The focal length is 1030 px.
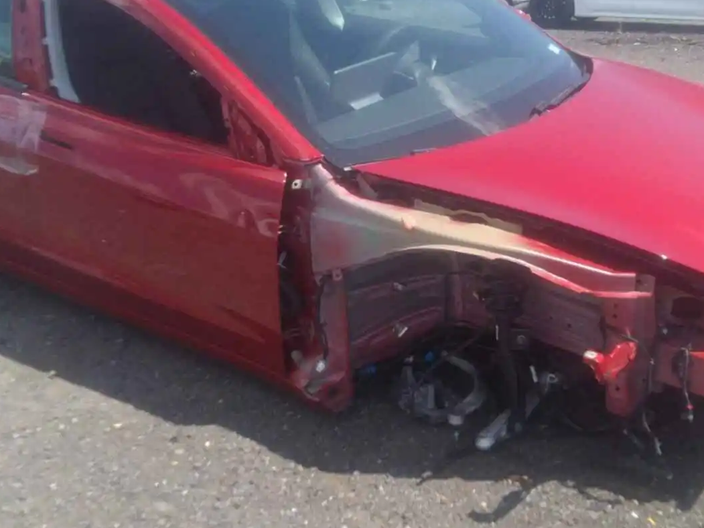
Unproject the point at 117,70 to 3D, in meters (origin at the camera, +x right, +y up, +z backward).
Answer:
(-0.84, 0.70, -3.77)

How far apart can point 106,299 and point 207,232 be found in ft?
2.41

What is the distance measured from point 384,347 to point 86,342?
4.74 ft

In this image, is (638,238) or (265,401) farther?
(265,401)

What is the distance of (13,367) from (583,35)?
10527 mm

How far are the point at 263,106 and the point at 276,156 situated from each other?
0.19m

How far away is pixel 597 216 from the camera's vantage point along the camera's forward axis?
300 cm

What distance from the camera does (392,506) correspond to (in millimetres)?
3149

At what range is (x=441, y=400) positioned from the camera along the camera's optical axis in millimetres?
3573

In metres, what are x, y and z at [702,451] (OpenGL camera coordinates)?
(1.14, -0.61, -3.29)

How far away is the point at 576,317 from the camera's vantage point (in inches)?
122

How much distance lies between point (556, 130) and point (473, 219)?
65 cm

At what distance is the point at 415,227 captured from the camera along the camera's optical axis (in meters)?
3.07

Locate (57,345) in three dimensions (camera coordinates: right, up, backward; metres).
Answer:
(-1.20, -0.33, -4.29)

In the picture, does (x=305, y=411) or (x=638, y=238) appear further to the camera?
(x=305, y=411)

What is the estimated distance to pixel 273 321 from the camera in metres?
3.39

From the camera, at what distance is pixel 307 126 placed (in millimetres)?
3381

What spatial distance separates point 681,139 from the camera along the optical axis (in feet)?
11.7

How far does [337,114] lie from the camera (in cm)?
349

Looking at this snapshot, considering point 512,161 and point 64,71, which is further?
point 64,71

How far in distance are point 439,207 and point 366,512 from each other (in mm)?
957
